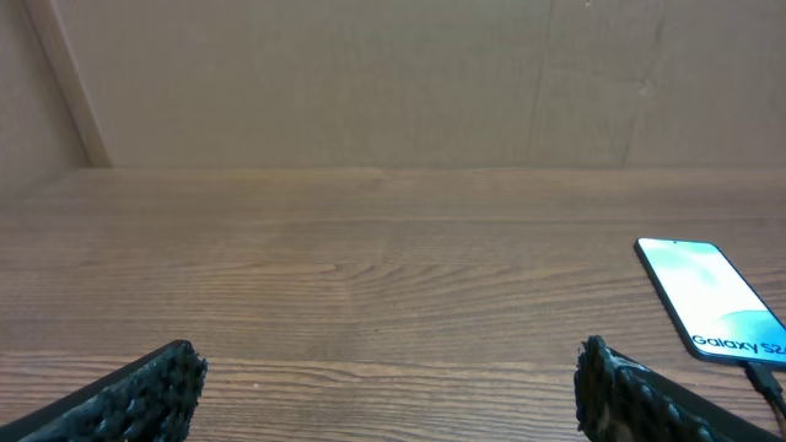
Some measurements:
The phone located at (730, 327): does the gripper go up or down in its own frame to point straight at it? down
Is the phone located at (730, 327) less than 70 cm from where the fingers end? yes
